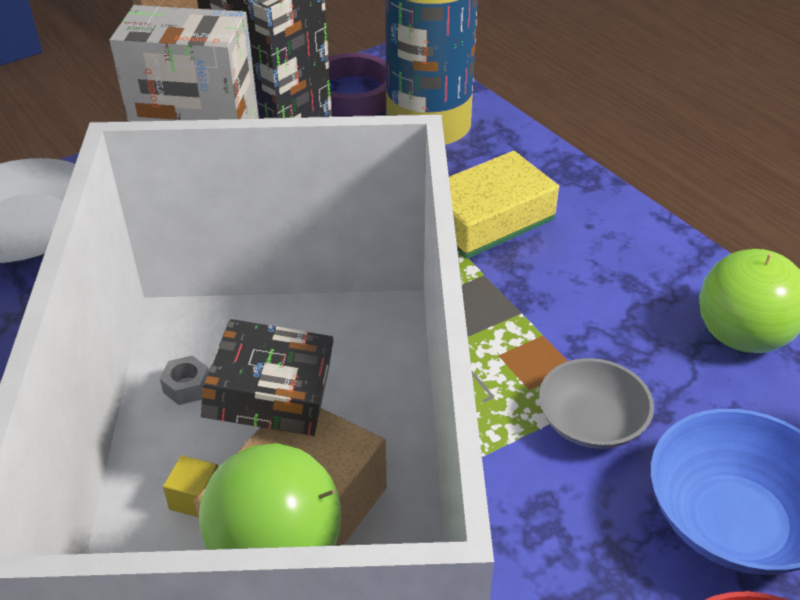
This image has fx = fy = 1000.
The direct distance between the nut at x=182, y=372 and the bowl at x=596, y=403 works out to 31.8 cm.
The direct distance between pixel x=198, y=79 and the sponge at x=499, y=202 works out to 27.8 cm.
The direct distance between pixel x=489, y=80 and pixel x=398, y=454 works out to 167.1 cm.
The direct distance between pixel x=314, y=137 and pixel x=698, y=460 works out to 36.2 cm.
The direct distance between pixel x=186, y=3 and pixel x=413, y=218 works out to 159.7 cm.
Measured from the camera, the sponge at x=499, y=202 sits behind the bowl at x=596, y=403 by 12.2 cm.
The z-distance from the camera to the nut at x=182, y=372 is 77.3 cm.
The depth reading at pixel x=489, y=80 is 226.5 cm.
